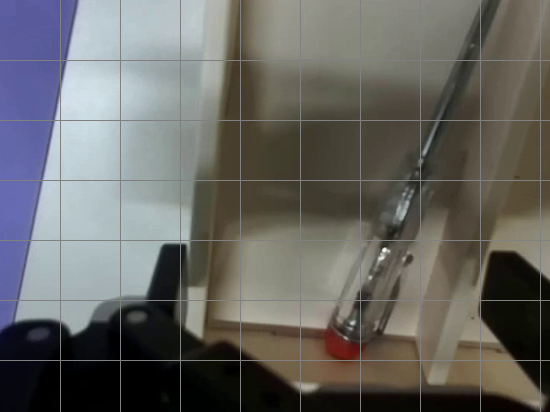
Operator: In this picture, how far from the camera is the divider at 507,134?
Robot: ~16.9 cm
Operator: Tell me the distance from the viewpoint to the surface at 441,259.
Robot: ~19.8 cm
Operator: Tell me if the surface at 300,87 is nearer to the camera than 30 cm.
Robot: yes
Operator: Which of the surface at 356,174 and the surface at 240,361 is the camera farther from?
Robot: the surface at 356,174
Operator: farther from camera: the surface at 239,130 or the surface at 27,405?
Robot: the surface at 239,130
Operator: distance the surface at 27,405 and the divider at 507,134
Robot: ~14.6 cm
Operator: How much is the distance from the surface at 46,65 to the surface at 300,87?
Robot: ~7.9 cm
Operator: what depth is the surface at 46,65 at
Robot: ~16.5 cm
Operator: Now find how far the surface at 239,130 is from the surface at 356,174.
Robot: ~4.2 cm
